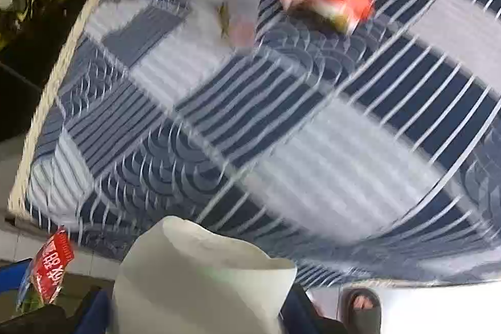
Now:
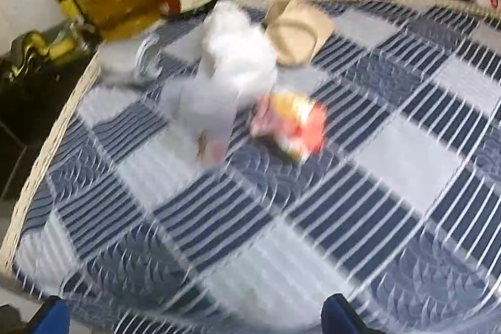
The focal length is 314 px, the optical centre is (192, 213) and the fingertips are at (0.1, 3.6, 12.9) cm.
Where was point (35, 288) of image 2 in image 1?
[52, 223]
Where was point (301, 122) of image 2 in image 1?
out of view
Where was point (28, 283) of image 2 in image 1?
[43, 219]
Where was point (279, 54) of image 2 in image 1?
out of view
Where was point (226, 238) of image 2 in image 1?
[269, 124]
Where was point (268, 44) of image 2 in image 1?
out of view
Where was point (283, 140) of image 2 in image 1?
[323, 6]
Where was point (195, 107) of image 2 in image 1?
out of view
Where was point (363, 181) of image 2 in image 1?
[425, 54]
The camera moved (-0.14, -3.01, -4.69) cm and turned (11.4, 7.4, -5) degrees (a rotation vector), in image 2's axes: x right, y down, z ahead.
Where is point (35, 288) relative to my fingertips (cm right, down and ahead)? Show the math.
Same point in image 1: (52, 223)
Lens distortion: too large to triangulate
Depth by eye ≈ 28.3 cm
Right of the camera ≈ -15.9 cm
Down from the camera ≈ 7.6 cm
From the fingertips = (right, down, depth) - fingertips = (-15.9, 7.6, 28.3) - (0.1, 3.6, 12.9) = (-16.0, 4.0, 15.4) cm
Between the fingers? no
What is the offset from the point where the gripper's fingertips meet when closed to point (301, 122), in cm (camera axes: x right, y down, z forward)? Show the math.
Same point in image 1: out of view, so can't triangulate
Depth by eye ≈ 20.4 cm
Right of the camera ≈ 7.6 cm
Down from the camera ≈ -6.4 cm
From the fingertips = (right, down, depth) - fingertips = (7.6, -6.4, 20.4) - (0.1, 3.6, 12.9) = (7.5, -10.0, 7.5) cm
Between the fingers? no
